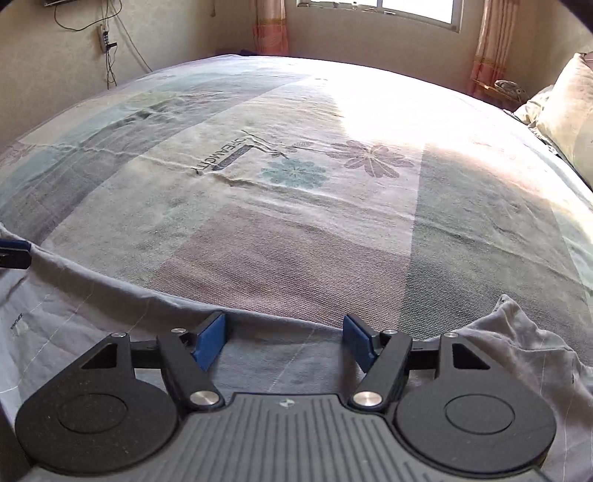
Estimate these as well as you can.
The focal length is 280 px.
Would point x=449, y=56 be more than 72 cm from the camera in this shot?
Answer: Yes
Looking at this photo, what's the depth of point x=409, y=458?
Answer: 3.9 cm
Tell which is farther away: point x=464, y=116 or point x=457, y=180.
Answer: Point x=464, y=116
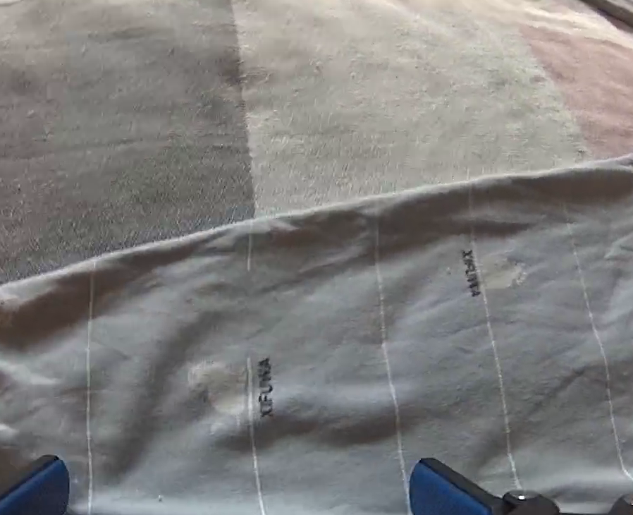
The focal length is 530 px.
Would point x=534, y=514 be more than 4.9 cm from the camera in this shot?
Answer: Yes
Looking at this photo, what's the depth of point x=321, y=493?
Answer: 14.8 cm
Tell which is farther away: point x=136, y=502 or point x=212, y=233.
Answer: Point x=212, y=233
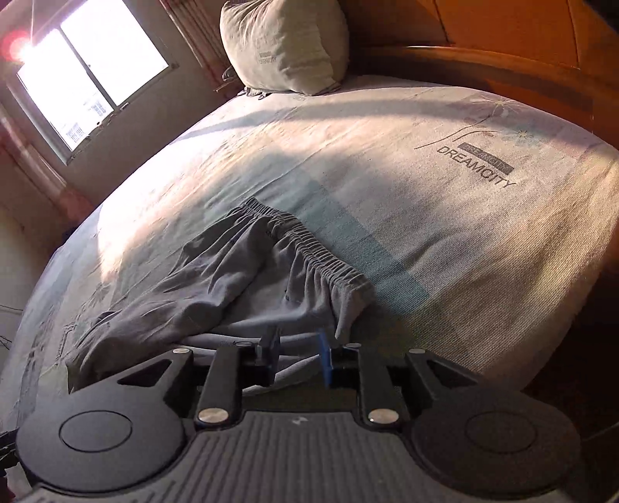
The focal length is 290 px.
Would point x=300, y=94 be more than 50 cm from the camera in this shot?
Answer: Yes
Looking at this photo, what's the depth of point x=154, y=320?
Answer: 25.9 cm
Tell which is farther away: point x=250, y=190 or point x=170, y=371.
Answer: Point x=250, y=190
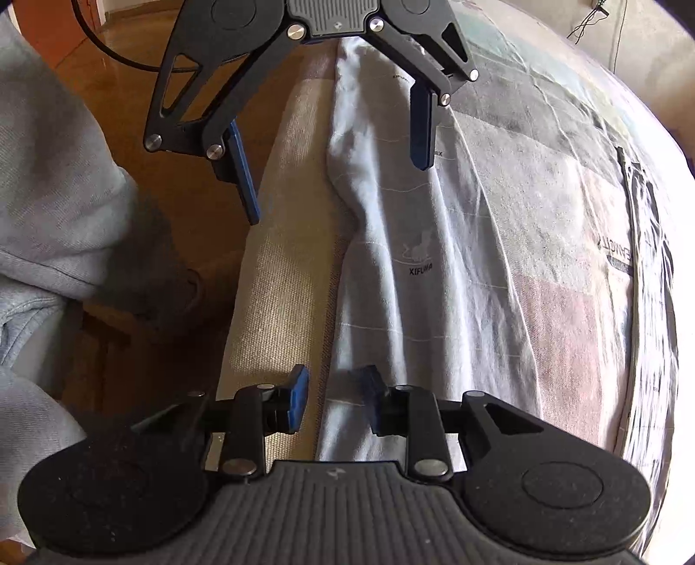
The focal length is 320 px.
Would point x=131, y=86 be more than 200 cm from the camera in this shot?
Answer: No
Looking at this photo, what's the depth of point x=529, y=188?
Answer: 29.4 cm
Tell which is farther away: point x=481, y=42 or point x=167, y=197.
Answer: Point x=167, y=197
